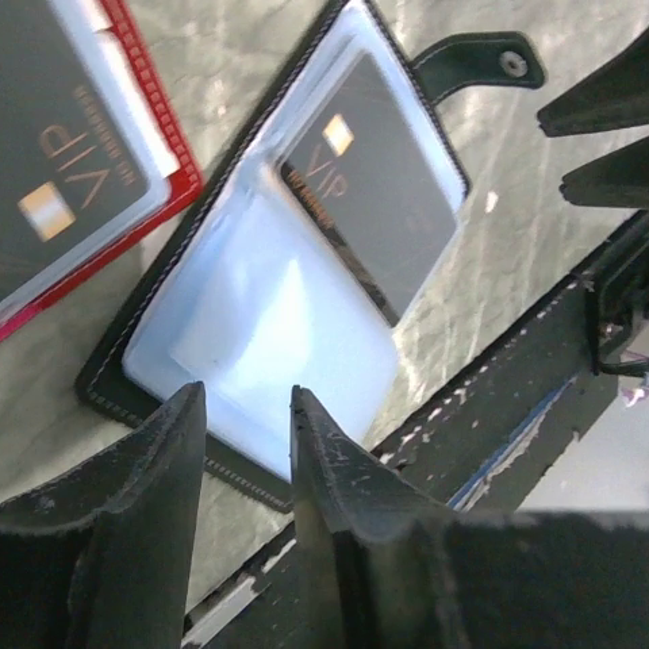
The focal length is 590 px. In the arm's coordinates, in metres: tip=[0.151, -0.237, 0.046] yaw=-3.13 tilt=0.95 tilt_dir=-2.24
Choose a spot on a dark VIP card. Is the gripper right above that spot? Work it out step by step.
Dark VIP card: pixel (358, 176)
Going straight down, the gripper lands at: (191, 375)
Error right in the picture: about 0.066 m
Error up in the picture: about 0.058 m
Picture right, in the arm's axes = (cos(yaw), sin(yaw)) = (cos(-3.13), sin(-3.13)) = (-1.000, -0.012)
Picture up, in the arm's axes = (-sin(yaw), cos(yaw)) = (0.012, -1.000)
Move = error right * picture right + error up * picture up = 0.066 * (-1.000, -0.012) + 0.058 * (0.012, -1.000) = (-0.065, -0.059) m
Target = tip + move = (0.151, -0.237) + (-0.065, -0.059) = (0.086, -0.296) m
Distance to move = sqrt((-0.065)^2 + (-0.059)^2) = 0.088 m
Lined up (within 0.02 m)? 0.088 >= 0.02, so no
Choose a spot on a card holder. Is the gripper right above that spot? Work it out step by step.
Card holder: pixel (275, 294)
Going straight down, the gripper lands at: (191, 375)
Error right in the picture: about 0.031 m
Error up in the picture: about 0.021 m
Picture right, in the arm's axes = (cos(yaw), sin(yaw)) = (cos(-3.13), sin(-3.13)) = (-1.000, -0.012)
Picture up, in the arm's axes = (-sin(yaw), cos(yaw)) = (0.012, -1.000)
Move = error right * picture right + error up * picture up = 0.031 * (-1.000, -0.012) + 0.021 * (0.012, -1.000) = (-0.031, -0.021) m
Target = tip + move = (0.151, -0.237) + (-0.031, -0.021) = (0.120, -0.258) m
Distance to move = sqrt((-0.031)^2 + (-0.021)^2) = 0.037 m
Lined up (within 0.02 m)? 0.037 >= 0.02, so no
